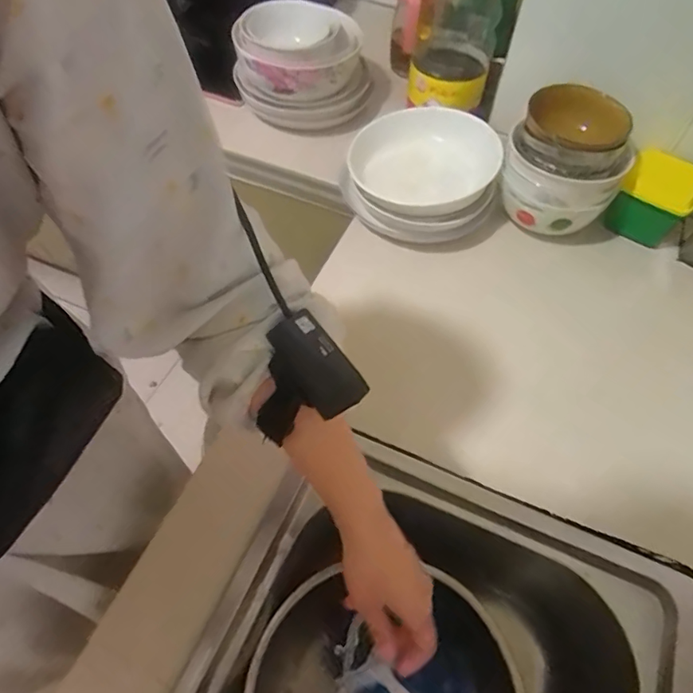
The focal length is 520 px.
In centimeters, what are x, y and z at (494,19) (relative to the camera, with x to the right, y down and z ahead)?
(20.0, -44.3, 69.8)

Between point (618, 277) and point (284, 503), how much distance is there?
1.701 ft

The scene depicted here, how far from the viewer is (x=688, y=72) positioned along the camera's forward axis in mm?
613

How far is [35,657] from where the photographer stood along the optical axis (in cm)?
48.9

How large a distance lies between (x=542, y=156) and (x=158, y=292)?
496mm

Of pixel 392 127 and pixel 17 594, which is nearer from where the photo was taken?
pixel 17 594

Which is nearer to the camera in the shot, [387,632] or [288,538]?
[387,632]

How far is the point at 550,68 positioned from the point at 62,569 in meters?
0.958

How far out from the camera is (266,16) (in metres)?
0.797

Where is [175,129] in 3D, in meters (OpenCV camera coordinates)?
(-0.085, -0.108, 0.257)

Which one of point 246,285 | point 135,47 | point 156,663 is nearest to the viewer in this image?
point 135,47

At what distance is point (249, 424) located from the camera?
0.390 m

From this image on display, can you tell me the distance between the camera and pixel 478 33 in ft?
2.373

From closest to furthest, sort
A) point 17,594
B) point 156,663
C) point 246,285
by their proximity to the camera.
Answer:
point 246,285 → point 17,594 → point 156,663

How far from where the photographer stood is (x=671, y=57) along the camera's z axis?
618mm

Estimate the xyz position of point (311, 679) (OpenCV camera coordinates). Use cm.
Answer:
(-3.9, 37.6, 58.2)

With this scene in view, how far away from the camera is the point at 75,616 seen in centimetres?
48.2

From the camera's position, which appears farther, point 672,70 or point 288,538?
point 672,70

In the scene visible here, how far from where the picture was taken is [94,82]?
0.211 meters

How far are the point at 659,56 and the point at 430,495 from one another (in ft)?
1.972

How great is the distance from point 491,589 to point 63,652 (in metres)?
0.458

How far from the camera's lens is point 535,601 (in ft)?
1.803

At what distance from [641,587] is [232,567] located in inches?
15.21
